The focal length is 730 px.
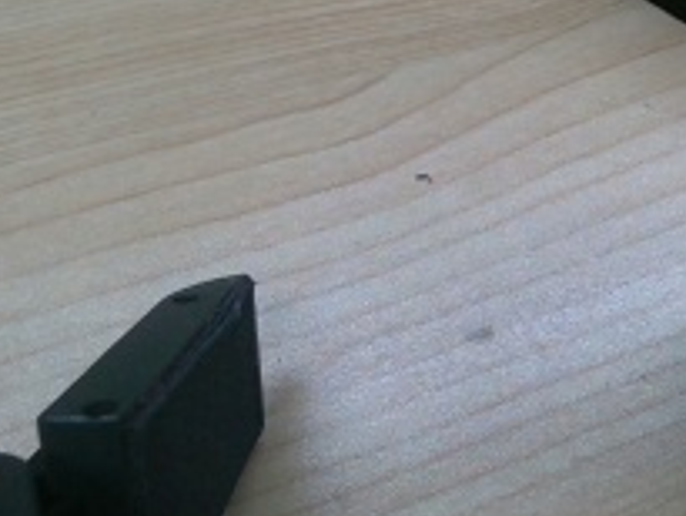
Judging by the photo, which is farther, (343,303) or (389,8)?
(389,8)

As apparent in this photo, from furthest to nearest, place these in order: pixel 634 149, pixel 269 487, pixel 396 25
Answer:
pixel 396 25
pixel 634 149
pixel 269 487

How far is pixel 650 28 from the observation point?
14.3 centimetres

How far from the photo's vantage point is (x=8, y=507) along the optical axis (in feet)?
0.199

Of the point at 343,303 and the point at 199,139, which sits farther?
the point at 199,139

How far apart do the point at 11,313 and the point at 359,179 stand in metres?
0.061

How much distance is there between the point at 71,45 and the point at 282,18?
0.138ft

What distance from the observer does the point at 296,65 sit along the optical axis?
146mm

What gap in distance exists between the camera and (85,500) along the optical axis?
6.5 cm

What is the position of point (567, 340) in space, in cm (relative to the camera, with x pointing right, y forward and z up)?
(3.5, 11.1, -1.3)

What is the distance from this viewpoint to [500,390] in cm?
10.8

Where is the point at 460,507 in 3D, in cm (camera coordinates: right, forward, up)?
(1.7, 10.0, -3.5)

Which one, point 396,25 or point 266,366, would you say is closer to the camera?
point 266,366

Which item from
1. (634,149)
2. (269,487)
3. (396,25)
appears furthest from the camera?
(396,25)

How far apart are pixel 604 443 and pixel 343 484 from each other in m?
0.039

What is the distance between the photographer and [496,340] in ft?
0.369

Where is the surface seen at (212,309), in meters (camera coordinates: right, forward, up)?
(-0.014, 0.085, -0.006)

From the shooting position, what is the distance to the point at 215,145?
138mm

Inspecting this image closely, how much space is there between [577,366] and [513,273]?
0.019m

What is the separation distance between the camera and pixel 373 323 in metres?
0.116

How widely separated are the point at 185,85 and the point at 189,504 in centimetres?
9.3

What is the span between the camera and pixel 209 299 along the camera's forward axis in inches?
3.44

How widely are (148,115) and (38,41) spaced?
3.2cm
